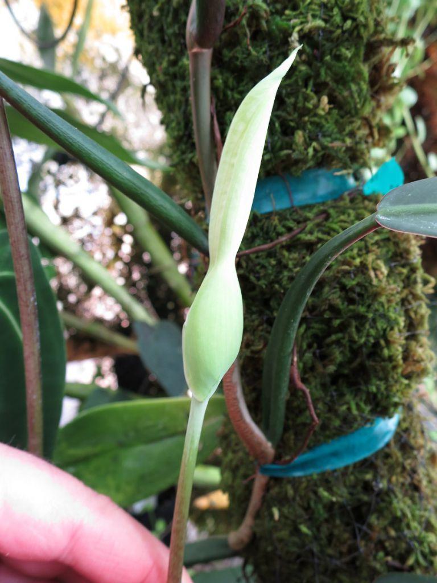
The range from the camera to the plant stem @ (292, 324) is 18 cm.
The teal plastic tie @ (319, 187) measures 1 cm across.
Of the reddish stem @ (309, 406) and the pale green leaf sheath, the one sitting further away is the reddish stem.
